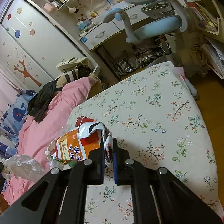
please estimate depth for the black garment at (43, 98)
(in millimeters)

Roughly 826 millimeters

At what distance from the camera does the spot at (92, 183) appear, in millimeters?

Roughly 63 millimeters

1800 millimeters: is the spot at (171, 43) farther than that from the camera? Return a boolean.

False

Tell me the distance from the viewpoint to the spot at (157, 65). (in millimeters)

Roughly 328 millimeters

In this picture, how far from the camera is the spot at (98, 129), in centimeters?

Roughly 12.1 centimeters

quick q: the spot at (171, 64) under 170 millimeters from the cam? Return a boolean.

False

